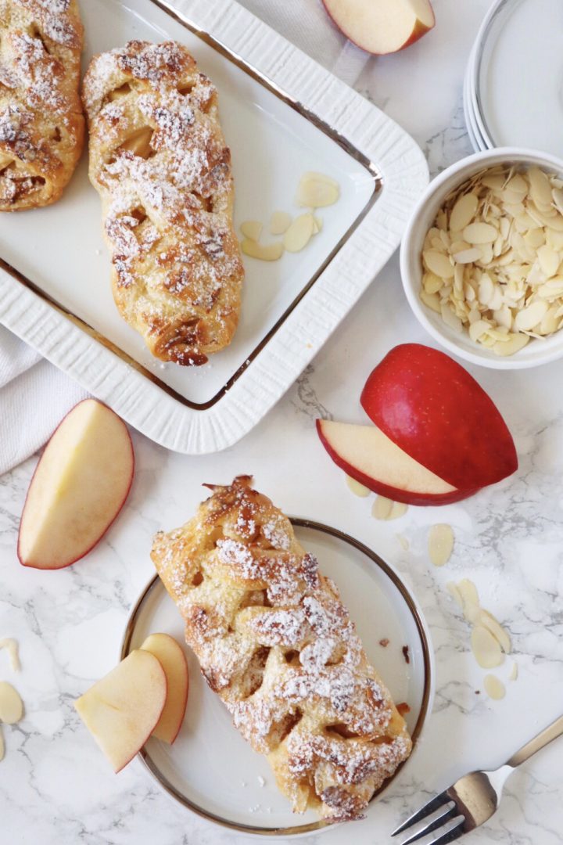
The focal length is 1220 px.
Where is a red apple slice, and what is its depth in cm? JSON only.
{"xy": [77, 487], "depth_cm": 51.2}
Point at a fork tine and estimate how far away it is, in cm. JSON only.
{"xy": [423, 812], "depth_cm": 51.3}
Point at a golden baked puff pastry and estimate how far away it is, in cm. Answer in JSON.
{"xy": [281, 653], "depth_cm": 46.7}
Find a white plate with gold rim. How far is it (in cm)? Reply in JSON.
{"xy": [211, 729], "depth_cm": 50.7}
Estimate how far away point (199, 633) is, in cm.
46.8
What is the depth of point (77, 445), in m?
0.507
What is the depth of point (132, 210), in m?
0.493
